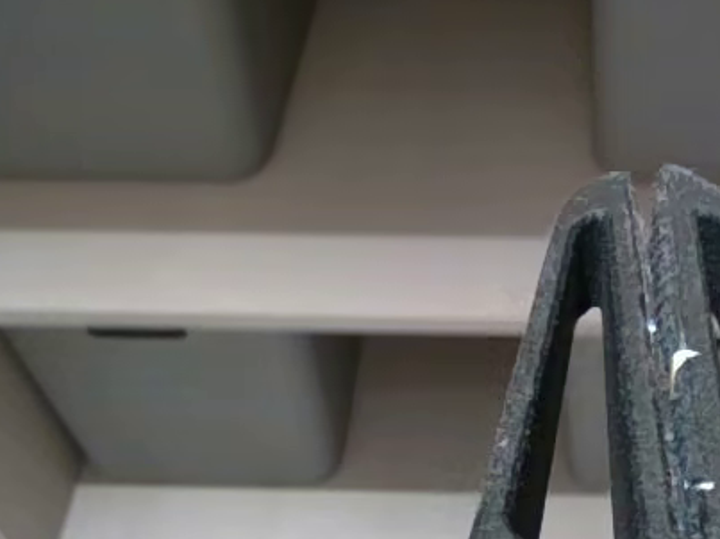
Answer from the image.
By what amount is the spot at pixel column 172, row 461 deeper than the spot at pixel column 256, row 161? Give it in inches.
10.8
Estimate the distance that separates the spot at pixel column 238, row 441 and the spot at pixel column 631, row 40. Give it in inches.
20.3
I need the actual distance from the spot at pixel column 706, row 56 to the spot at pixel column 486, row 45, not the on-screen one. Give it in inches.
9.2
How far off is the spot at pixel column 486, row 45 from whoever took this picture? Give it in inches.
32.3
Between the spot at pixel column 88, row 290 and the spot at pixel column 706, row 56, which is nearer the lens?
spot at pixel column 706, row 56
Of the spot at pixel column 631, row 40 and the spot at pixel column 238, row 441, which lies nearer to the camera?
spot at pixel column 631, row 40
